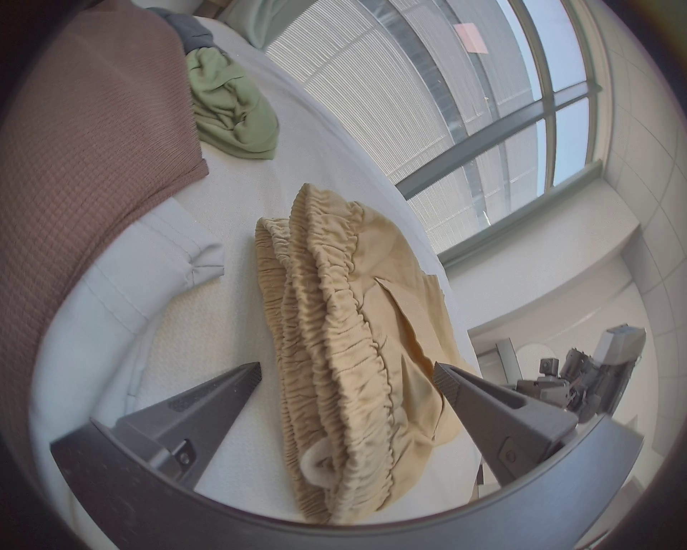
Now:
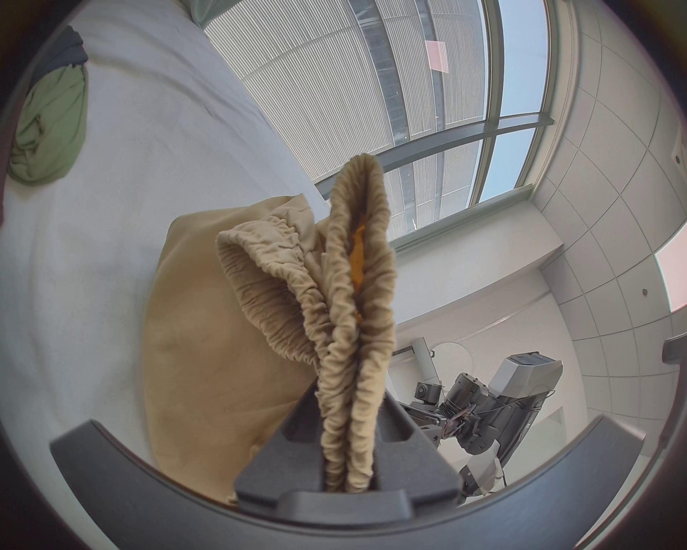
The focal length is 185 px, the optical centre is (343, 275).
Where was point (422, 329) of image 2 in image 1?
[508, 329]
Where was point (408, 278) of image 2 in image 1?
[491, 276]
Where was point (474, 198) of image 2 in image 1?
[548, 182]
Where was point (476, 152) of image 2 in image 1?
[536, 131]
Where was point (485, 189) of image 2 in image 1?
[556, 171]
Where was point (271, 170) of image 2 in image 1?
[374, 177]
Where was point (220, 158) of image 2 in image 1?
[352, 168]
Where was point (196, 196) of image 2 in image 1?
[359, 197]
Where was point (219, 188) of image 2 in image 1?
[364, 191]
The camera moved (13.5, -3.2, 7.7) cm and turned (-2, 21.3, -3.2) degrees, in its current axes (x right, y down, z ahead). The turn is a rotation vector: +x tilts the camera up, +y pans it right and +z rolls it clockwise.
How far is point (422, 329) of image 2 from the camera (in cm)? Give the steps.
Match in image 1: (508, 329)
Lens distortion: too large to triangulate
Depth by eye ≈ 239.3 cm
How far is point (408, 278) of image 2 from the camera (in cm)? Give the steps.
Match in image 1: (491, 276)
Lens distortion: too large to triangulate
Depth by eye ≈ 201.1 cm
